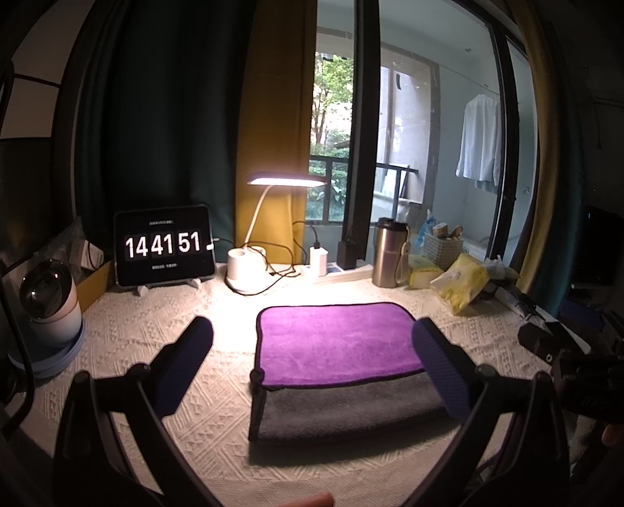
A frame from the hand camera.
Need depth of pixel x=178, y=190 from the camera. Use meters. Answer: 0.517 meters
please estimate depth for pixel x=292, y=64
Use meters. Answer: 0.420 meters
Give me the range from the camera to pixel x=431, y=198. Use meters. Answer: 2.250 meters
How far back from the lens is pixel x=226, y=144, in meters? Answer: 0.494 meters
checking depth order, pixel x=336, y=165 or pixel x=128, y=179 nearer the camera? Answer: pixel x=128, y=179
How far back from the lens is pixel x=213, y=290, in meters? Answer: 0.494 meters
